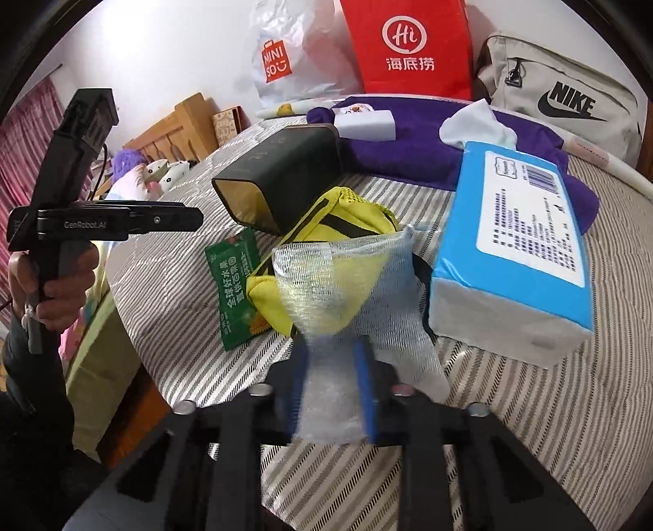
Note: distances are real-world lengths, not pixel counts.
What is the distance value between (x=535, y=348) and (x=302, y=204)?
222 millimetres

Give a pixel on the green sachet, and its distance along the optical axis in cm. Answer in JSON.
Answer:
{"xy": [235, 286], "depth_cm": 20.4}

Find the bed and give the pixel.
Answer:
(571, 429)

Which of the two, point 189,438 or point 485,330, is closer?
point 189,438

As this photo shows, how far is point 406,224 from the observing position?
0.206 m

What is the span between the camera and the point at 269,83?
0.442 metres

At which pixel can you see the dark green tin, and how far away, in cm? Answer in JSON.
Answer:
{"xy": [286, 172], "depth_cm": 20.3}

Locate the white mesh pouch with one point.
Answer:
[347, 286]

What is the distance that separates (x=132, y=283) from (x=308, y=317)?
29.7cm

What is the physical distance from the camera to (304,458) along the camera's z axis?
0.385 ft

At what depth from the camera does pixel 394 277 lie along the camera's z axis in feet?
0.426

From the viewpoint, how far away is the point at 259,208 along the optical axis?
21.1 centimetres

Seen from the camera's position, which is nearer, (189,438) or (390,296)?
(189,438)

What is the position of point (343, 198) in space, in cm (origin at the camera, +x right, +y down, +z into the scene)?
(0.8, -5.6, 17.2)

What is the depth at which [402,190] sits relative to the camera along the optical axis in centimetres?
23.6

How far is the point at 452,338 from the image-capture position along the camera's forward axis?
134mm

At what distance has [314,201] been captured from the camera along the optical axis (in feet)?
0.815

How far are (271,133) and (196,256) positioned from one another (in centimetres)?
33.8

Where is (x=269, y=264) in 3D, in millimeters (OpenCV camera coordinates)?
(-42, -9, 166)

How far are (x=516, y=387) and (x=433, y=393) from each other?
5.5cm

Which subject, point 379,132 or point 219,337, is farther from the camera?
point 379,132

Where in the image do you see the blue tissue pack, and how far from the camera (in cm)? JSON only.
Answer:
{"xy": [527, 245], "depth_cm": 9.6}
